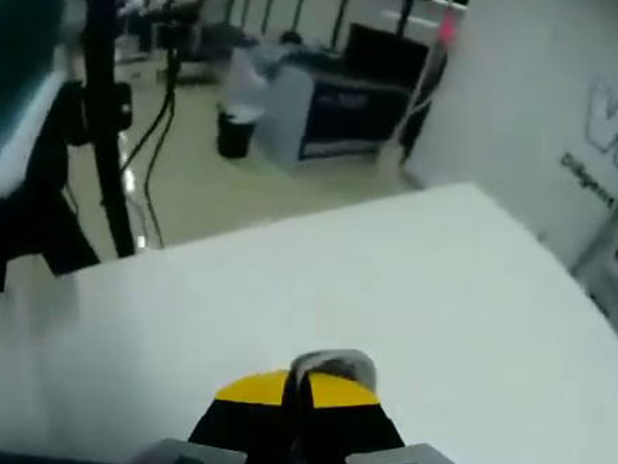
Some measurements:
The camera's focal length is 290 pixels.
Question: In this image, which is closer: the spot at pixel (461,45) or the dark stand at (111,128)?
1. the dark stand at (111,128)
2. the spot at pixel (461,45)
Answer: 1.

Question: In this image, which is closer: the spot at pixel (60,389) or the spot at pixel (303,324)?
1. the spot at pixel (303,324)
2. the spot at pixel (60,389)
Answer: 2.

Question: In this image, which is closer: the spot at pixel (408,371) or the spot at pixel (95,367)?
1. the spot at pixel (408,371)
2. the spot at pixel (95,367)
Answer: 2.

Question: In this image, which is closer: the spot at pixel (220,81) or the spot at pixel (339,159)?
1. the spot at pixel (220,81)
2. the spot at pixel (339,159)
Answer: 2.

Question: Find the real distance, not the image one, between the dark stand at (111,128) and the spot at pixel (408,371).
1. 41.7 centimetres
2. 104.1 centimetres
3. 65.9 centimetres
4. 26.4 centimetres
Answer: 1.

